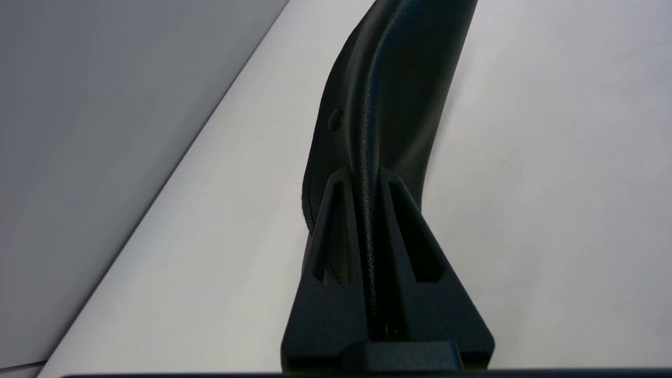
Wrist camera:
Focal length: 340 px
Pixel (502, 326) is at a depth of 0.20 m.
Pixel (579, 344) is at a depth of 0.19 m.
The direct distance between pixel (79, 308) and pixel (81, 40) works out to 0.17 m.
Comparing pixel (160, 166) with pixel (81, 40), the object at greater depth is pixel (160, 166).
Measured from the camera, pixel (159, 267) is 0.23 m away.
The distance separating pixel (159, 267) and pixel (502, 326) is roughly 0.22 m.
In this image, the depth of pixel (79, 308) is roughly 0.22 m.
